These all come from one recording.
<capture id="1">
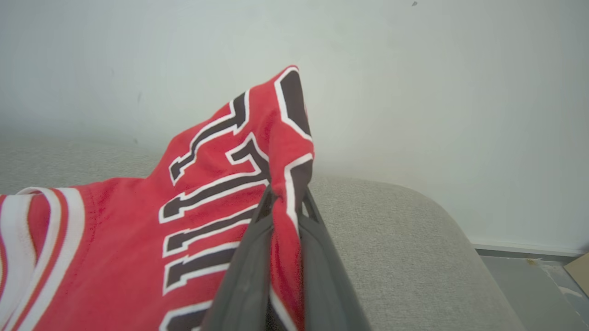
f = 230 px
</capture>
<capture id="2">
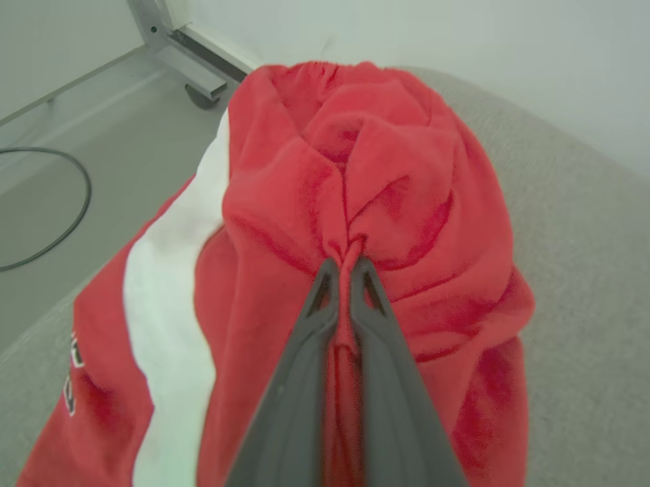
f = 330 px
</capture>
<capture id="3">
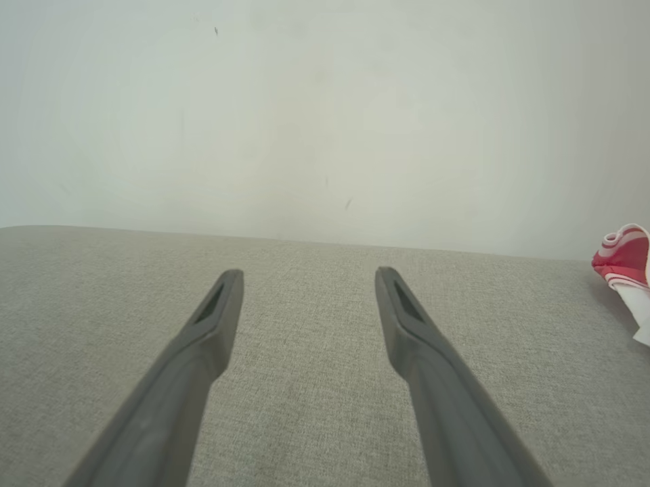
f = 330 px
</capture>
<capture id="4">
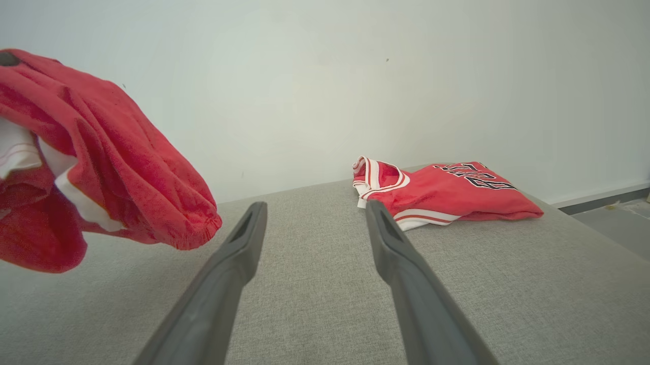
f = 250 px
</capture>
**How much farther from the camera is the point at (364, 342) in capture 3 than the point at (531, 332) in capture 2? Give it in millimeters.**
49

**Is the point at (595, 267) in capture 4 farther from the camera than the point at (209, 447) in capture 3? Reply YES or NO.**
YES

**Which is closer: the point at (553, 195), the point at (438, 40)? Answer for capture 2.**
point at (553, 195)

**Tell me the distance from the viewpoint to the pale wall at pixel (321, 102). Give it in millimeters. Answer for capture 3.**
475

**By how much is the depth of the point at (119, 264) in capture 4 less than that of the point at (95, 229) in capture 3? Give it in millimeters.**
102

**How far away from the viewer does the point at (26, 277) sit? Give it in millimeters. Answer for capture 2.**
488

